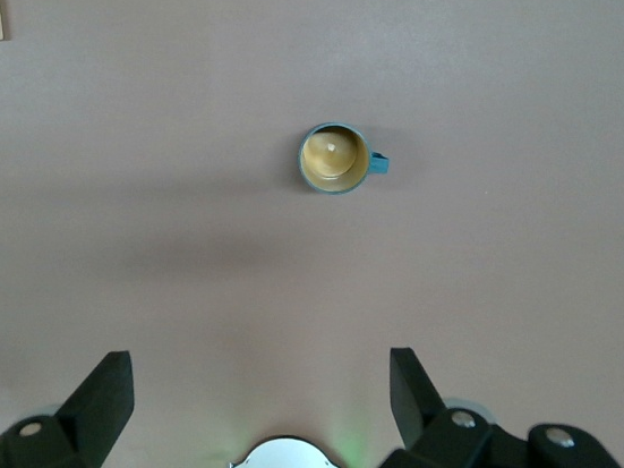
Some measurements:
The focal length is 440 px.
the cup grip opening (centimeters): 9.7
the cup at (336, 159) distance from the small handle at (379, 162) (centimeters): 6.1
